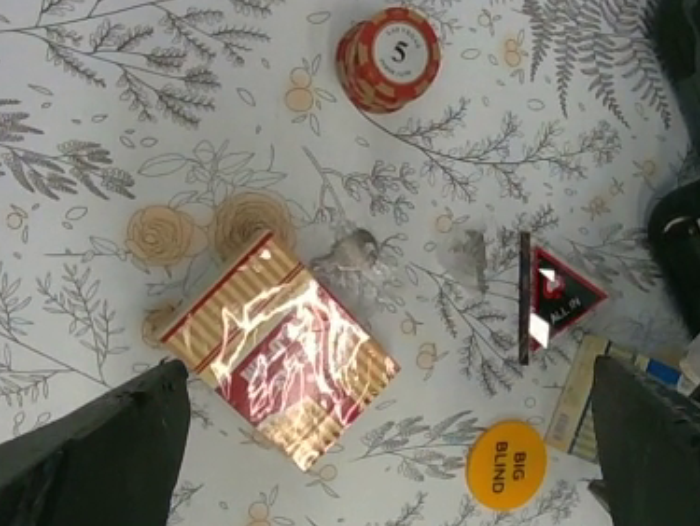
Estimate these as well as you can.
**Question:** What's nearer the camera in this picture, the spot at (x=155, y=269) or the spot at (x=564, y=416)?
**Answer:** The spot at (x=155, y=269), by the look of it.

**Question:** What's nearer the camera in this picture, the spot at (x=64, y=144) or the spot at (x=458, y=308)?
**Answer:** The spot at (x=64, y=144), by the look of it.

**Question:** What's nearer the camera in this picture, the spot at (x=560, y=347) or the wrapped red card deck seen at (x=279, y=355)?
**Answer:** The wrapped red card deck seen at (x=279, y=355), by the look of it.

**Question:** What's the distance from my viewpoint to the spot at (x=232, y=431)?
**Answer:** Close to 33.7 centimetres.

